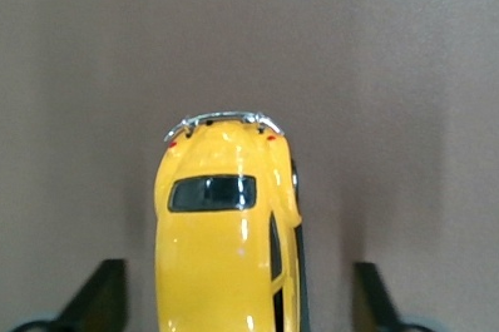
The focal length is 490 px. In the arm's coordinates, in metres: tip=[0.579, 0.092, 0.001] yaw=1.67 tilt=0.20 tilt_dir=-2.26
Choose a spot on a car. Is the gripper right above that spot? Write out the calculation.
Car: pixel (228, 267)
Going straight down, the gripper lands at: (243, 281)
Offset right in the picture ~ 0.005 m (as if seen from straight overhead; perspective puts the point's pixel left of the landing spot)
Offset up in the picture ~ 0.018 m
Picture right, in the arm's axes = (cos(yaw), sin(yaw)) = (cos(1.67), sin(1.67)) = (-0.099, 0.995)
Picture up, in the arm's axes = (-sin(yaw), cos(yaw)) = (-0.995, -0.099)
Move = offset right * picture right + offset up * picture up = 0.005 * (-0.099, 0.995) + 0.018 * (-0.995, -0.099) = (-0.018, 0.003) m
Target = tip + move = (0.579, 0.092) + (-0.018, 0.003) = (0.561, 0.095) m
Distance to move = sqrt((-0.018)**2 + 0.003**2) = 0.018 m
Lined up (within 0.02 m)? 0.018 < 0.02, so yes
